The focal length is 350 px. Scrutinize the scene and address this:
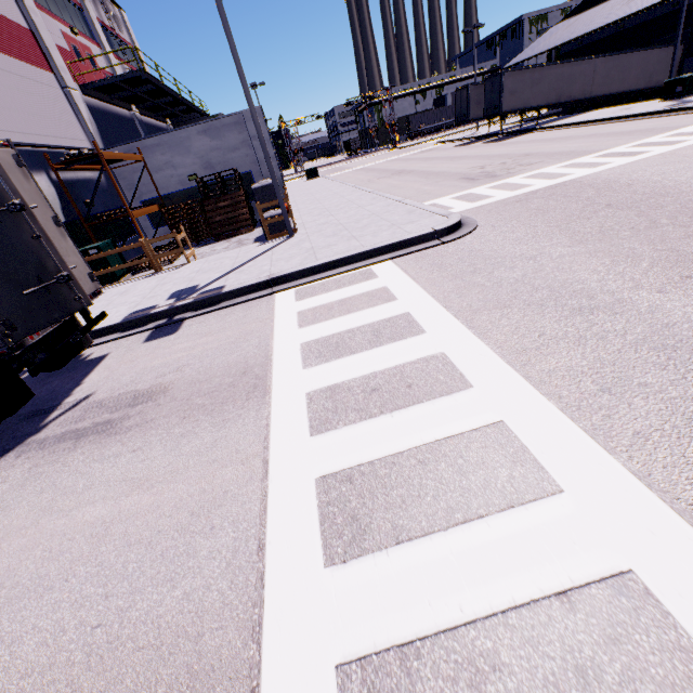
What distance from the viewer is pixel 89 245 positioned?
13297 millimetres

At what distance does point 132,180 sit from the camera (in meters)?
17.7

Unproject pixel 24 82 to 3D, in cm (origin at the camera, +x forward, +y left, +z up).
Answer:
(1300, 1209, 989)

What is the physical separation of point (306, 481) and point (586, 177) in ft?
41.3

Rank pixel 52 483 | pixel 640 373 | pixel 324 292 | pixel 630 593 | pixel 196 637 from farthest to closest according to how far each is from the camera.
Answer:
pixel 324 292 > pixel 52 483 > pixel 640 373 > pixel 196 637 > pixel 630 593

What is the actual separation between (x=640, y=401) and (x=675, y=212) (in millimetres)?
5915

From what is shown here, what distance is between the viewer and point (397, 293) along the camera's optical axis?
6.50 m

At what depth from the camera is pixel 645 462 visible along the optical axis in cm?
264

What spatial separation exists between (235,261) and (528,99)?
97.1 ft

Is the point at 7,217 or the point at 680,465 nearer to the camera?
the point at 680,465

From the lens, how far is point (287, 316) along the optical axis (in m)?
6.84

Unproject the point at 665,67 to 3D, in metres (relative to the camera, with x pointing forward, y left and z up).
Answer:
(28.06, -25.83, 22.58)

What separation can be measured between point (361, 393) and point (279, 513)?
1.65 metres

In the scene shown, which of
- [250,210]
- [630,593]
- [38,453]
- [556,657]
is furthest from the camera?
[250,210]

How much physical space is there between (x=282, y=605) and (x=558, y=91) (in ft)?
124

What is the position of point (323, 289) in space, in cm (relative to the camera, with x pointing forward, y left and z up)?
(769, 52, 126)

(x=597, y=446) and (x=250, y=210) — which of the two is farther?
(x=250, y=210)

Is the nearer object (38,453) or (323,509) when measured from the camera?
(323,509)

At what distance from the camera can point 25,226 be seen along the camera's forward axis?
16.9ft

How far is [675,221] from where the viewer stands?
6.31 metres

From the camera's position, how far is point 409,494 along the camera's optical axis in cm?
289

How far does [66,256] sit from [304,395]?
5.68m

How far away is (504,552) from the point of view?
2348 millimetres
